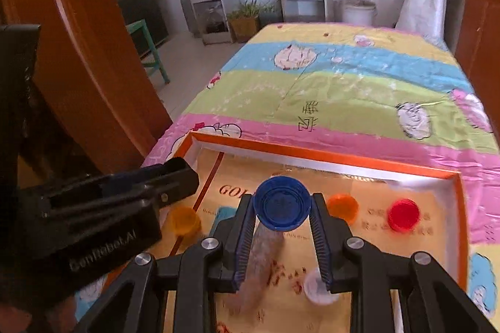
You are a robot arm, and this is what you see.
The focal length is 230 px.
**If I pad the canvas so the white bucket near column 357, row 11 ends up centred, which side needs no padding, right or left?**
Left

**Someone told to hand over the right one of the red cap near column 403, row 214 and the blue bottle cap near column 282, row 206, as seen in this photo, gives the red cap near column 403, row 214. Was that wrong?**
No

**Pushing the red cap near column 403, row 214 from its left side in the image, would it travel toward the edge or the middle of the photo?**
The edge

